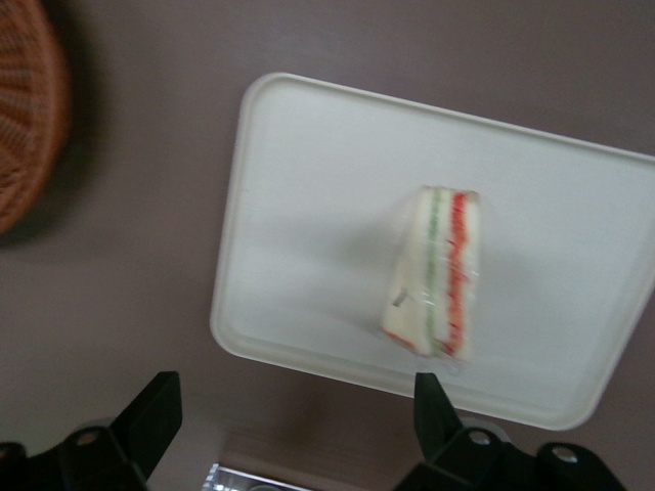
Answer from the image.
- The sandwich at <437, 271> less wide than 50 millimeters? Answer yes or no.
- no
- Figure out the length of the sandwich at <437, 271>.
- That's around 15.7 centimeters.
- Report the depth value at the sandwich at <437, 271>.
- I'd say 35.8 centimeters.
